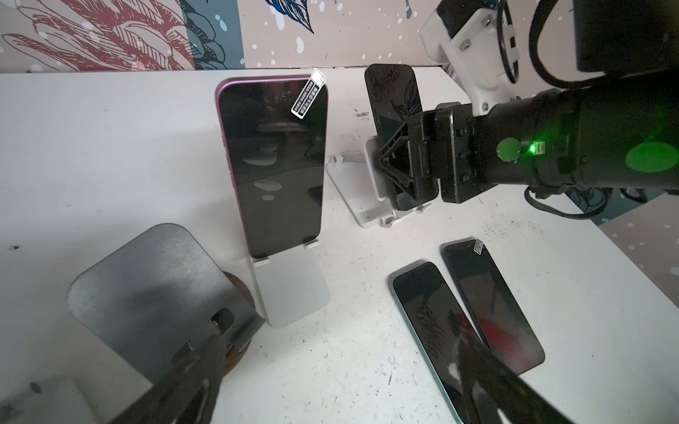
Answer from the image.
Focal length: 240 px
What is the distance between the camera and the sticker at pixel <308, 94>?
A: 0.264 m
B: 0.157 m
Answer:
B
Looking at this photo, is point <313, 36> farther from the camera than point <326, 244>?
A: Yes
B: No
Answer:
A
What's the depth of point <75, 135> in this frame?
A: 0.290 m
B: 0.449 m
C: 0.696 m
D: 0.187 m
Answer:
A
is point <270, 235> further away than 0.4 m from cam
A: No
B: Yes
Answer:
A
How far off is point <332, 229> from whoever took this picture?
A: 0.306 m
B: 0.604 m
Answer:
A
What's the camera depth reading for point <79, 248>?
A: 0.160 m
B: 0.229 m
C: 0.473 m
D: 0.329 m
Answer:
B
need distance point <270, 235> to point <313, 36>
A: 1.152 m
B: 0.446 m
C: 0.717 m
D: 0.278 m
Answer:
B
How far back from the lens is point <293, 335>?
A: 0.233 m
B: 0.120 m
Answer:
A
